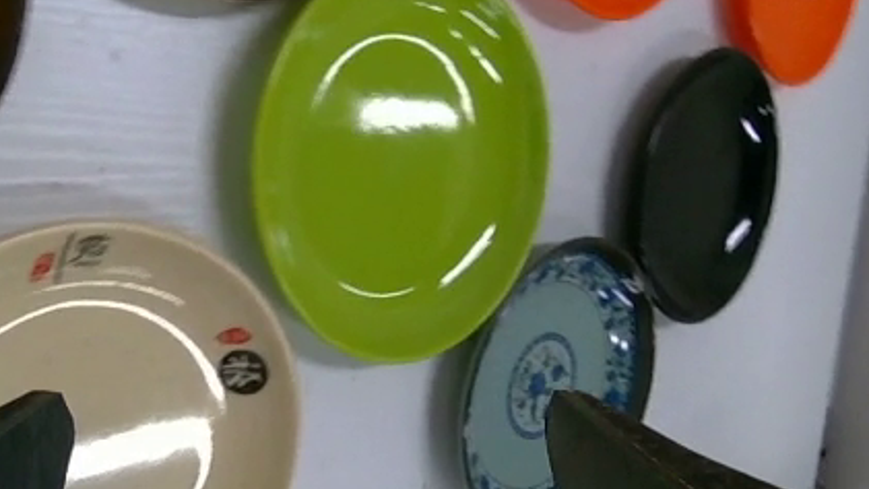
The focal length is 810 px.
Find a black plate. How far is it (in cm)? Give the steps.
Position in the image: (709, 157)
Edge pixels: (665, 312), (744, 54)
Span in the image = √((744 − 665)² + (312 − 54)²) = 270 px
True span ≈ 14.6 cm
Distance = focal length × true span / span in the image = 810 × 14.6 / 270 = 43.8 cm
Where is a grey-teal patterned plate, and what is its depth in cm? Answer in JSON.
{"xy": [570, 329], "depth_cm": 40.5}
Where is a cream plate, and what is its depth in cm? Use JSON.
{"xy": [168, 357], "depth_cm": 26.9}
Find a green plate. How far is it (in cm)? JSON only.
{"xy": [401, 161], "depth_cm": 31.4}
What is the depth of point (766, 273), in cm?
54.0
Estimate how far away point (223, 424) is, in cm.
28.6
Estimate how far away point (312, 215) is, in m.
0.292
